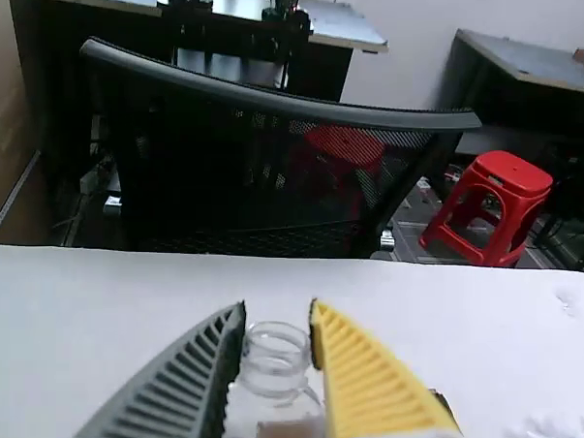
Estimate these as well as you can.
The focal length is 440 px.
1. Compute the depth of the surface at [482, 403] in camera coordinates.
45.4 cm
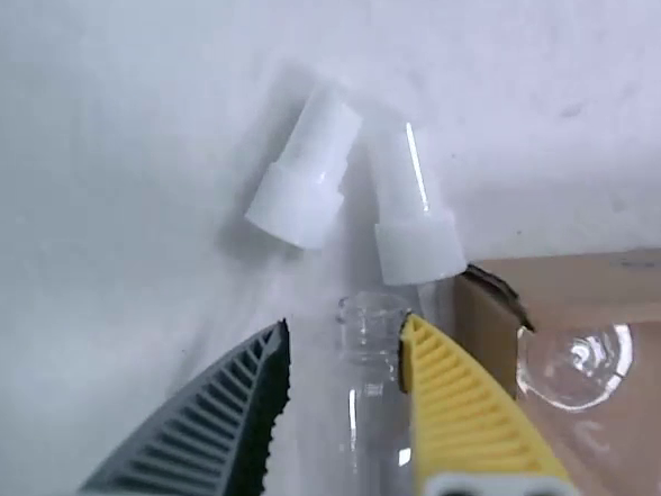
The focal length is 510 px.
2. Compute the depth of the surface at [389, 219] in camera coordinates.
15.8 cm
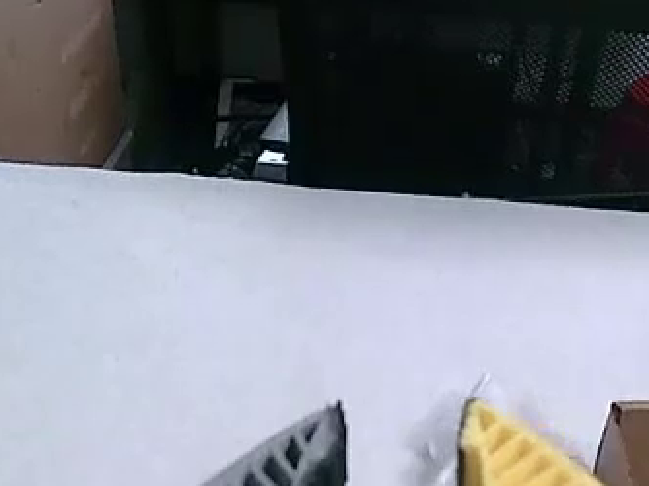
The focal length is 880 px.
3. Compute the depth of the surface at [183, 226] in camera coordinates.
50.8 cm
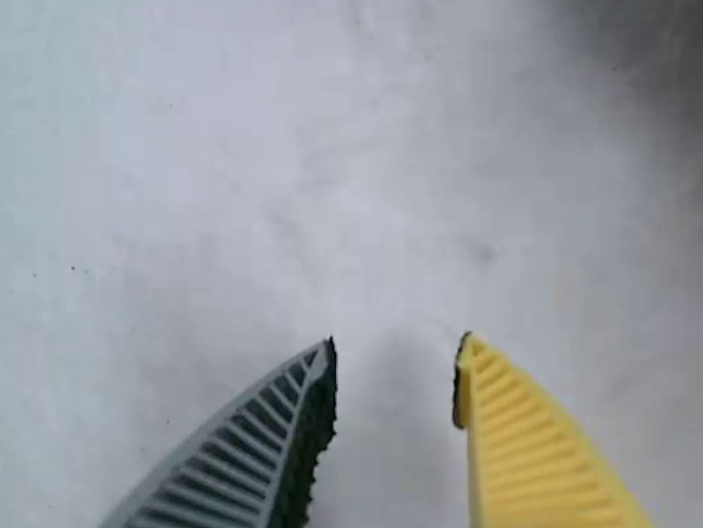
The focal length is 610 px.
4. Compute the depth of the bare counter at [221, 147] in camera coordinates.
23.2 cm
